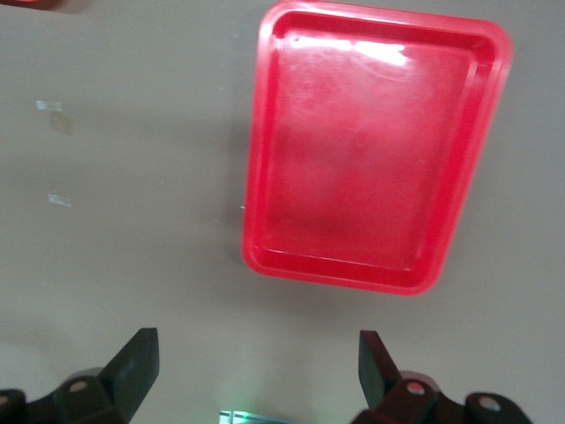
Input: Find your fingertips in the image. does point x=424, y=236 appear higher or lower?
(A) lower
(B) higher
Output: B
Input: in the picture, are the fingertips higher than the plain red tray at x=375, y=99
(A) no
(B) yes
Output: A
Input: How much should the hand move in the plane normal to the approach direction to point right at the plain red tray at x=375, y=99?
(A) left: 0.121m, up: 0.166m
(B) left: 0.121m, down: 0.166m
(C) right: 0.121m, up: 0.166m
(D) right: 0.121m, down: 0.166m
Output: C
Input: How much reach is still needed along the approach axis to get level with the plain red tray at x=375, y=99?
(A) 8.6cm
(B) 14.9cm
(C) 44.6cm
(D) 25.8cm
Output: D
